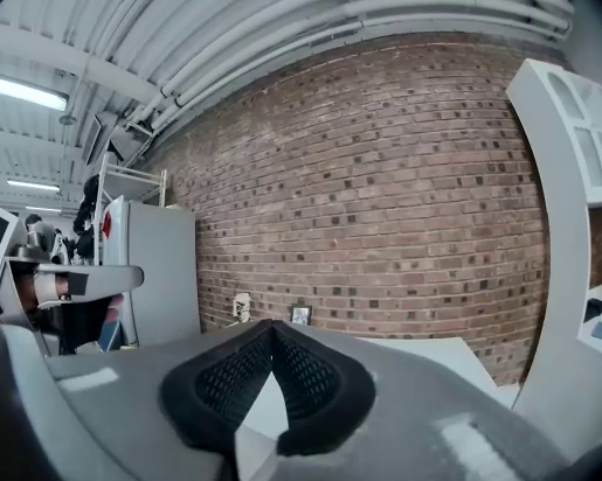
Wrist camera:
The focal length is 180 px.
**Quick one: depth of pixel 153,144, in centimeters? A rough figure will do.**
153 cm

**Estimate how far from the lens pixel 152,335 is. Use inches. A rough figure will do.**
29 in

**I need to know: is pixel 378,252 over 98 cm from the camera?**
nope

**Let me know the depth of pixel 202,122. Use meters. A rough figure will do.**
1.21 m

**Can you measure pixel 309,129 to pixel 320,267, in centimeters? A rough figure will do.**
75 cm

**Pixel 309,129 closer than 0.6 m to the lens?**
nope

